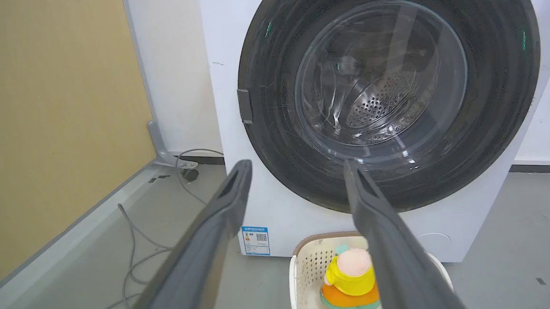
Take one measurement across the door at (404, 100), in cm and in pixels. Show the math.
True span ≈ 48.7 cm
Endpoints: (239, 100), (532, 100)
Span in pixels = 532 - 239 = 293 px
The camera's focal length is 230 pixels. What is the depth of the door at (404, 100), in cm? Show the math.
Depth = focal length × true span / span in pixels = 230 × 48.7 / 293 = 38.2 cm
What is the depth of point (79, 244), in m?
0.72
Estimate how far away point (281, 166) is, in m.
0.47
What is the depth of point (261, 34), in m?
0.35
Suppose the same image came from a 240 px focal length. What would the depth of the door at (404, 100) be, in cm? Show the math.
Depth = focal length × true span / span in pixels = 240 × 48.7 / 293 = 39.9 cm
